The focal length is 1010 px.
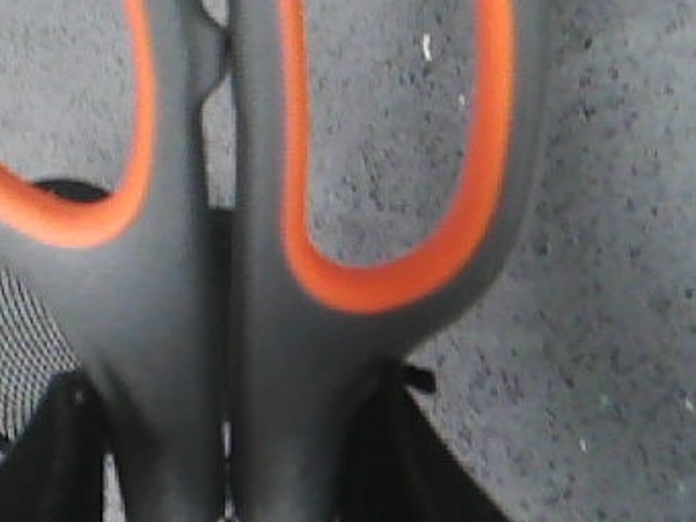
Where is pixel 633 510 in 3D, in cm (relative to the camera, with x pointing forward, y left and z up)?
(32.7, -8.5, -7.4)

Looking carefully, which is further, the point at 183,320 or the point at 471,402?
the point at 471,402

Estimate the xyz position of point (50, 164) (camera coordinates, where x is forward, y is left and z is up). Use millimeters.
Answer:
(433, 131, 42)

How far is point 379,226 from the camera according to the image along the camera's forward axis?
1.198 feet

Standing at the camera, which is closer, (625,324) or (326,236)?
(625,324)

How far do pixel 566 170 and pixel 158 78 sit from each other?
255 millimetres

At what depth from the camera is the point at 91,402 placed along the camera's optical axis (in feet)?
0.344

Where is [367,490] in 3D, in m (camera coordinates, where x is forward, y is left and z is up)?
(0.101, -0.002, -0.022)

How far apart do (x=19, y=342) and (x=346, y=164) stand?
132 mm

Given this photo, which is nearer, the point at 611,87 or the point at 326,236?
the point at 611,87

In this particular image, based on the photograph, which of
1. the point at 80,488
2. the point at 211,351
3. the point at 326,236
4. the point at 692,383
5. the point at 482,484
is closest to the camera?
the point at 80,488

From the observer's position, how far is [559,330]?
33.8 centimetres

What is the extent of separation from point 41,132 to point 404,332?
0.360m

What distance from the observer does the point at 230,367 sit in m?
0.113

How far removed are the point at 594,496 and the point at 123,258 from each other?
0.842ft

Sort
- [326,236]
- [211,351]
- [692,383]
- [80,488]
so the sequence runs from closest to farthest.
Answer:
[80,488], [211,351], [692,383], [326,236]

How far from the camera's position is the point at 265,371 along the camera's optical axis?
110 millimetres

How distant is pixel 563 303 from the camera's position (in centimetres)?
33.7

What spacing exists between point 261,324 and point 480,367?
0.810ft

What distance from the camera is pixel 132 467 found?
114mm

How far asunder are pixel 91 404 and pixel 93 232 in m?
0.018

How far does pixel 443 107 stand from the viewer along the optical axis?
35.7cm

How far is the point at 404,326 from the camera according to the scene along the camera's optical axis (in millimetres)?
111
